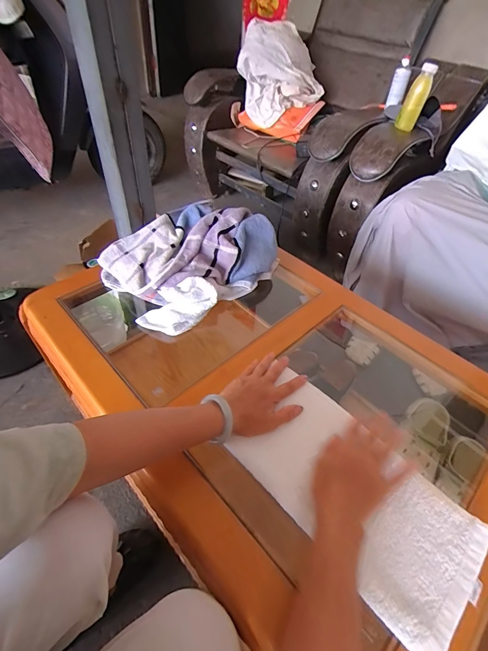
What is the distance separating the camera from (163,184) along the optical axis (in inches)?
73.92

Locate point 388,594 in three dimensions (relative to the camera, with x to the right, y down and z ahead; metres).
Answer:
(0.160, 0.298, 0.365)

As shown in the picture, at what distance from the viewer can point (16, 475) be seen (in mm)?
265

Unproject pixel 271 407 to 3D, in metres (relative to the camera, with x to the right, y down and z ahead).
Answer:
(0.042, 0.124, 0.498)

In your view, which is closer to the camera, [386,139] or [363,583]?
[363,583]

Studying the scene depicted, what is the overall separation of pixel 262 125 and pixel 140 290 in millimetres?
1213

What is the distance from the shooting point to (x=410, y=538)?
0.408m

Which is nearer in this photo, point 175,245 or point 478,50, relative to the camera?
point 175,245

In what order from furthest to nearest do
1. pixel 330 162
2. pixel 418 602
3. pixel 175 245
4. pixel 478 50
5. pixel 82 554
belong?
pixel 478 50 > pixel 330 162 > pixel 175 245 > pixel 418 602 > pixel 82 554

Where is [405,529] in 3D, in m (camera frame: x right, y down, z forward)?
(0.204, 0.256, 0.415)

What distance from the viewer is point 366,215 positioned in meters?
1.085

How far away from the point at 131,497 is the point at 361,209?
1078 mm

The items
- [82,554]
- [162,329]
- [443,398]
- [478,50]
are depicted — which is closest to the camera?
[82,554]

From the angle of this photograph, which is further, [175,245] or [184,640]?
[175,245]

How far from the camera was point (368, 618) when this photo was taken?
0.359m

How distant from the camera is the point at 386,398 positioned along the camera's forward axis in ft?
3.466

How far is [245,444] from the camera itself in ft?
1.556

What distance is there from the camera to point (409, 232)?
2.924 feet

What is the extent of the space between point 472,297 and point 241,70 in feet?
4.251

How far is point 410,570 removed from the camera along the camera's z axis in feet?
1.267

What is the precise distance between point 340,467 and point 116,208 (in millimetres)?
757

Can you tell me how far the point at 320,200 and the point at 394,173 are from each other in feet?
0.805

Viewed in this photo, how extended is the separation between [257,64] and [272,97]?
13.2cm
